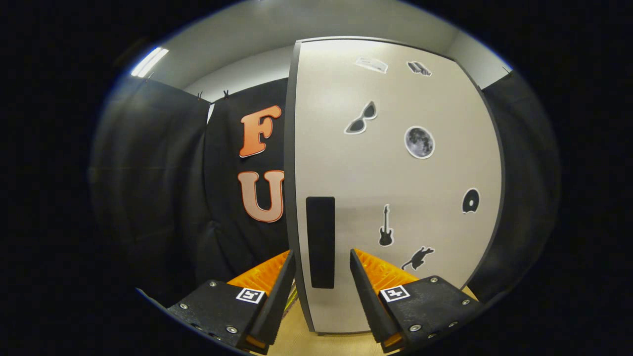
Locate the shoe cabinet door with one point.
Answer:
(395, 188)

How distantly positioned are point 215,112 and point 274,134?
1.548 ft

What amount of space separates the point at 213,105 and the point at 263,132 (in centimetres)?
49.9

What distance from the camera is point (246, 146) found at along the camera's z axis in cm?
74.1

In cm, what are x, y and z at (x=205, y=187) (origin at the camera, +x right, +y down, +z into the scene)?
(-65.1, 2.0, 75.7)

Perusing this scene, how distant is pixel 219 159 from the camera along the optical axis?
0.75 meters

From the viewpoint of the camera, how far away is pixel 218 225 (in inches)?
30.03

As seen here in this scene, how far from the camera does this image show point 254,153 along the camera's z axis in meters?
0.74

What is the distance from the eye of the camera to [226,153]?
74.9 centimetres

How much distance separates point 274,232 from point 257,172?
351mm

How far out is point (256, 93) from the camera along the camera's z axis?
0.73m

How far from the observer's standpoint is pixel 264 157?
0.74 meters

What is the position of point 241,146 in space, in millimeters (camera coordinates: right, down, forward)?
(-404, -223, 741)

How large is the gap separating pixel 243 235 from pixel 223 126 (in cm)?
69.8

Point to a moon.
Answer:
[419,142]

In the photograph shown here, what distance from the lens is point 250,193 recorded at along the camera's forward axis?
75.4 centimetres

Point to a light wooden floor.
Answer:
(301, 341)

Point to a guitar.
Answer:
(385, 227)
